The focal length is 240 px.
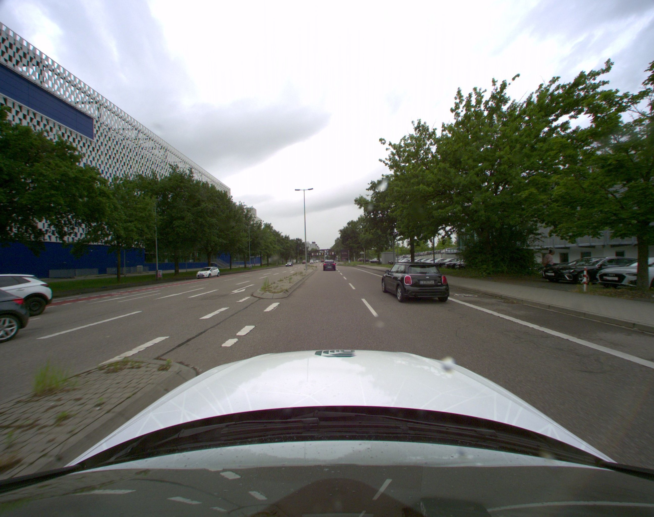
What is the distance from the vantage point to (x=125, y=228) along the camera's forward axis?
78.6 feet

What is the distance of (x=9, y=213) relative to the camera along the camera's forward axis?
16.9 metres

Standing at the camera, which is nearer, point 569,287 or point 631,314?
point 631,314

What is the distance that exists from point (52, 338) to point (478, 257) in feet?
65.1

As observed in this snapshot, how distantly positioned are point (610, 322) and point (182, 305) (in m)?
12.7

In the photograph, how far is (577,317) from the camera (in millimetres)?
6231

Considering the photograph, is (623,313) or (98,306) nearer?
(623,313)

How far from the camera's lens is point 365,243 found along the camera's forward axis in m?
48.8

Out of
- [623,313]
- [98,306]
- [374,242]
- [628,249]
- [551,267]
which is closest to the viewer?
[623,313]

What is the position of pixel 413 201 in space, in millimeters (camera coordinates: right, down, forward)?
(5695, -3805, 16945)

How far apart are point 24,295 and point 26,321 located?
63cm

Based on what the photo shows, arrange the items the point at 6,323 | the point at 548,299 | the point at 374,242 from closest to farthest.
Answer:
1. the point at 6,323
2. the point at 548,299
3. the point at 374,242

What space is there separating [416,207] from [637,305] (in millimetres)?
14378

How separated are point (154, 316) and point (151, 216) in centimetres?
2475

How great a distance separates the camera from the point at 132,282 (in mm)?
27530

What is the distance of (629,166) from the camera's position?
276 inches

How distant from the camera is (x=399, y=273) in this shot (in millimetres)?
9233

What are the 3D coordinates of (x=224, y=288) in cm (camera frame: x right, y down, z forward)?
(-675, 195, 1538)

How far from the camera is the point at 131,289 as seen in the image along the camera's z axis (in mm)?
19400

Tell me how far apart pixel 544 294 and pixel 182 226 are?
37085mm

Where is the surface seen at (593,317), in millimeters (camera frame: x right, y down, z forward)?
(6596, 1495, 6168)

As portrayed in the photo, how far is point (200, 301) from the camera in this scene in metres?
10.2

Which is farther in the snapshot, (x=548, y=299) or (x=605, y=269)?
(x=605, y=269)
